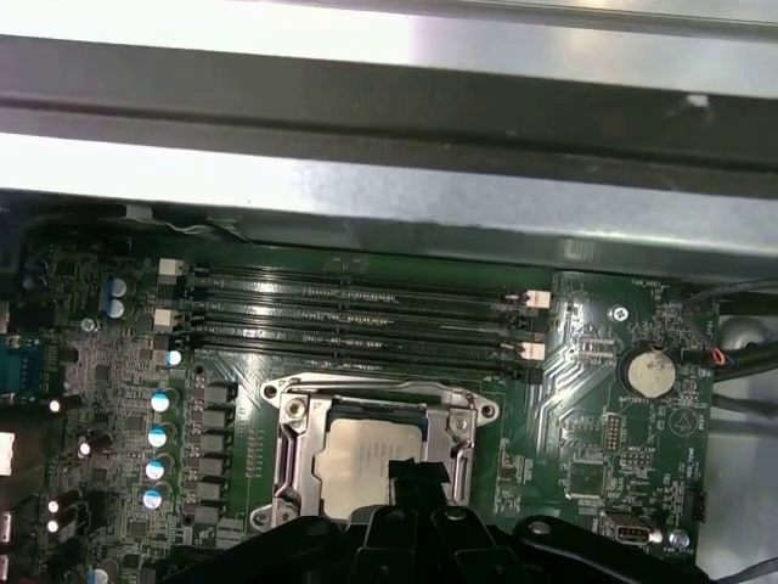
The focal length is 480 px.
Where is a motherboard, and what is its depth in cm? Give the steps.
Pixel: (176, 364)
Endpoints: (7, 409), (709, 409)
Apparent size = 709 − 7 = 702 px
Actual size ≈ 30.5 cm
Depth = focal length × actual size ÷ apparent size = 480 × 30.5 ÷ 702 = 20.9 cm
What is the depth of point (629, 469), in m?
0.210
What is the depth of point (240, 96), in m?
0.058
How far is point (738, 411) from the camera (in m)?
0.223
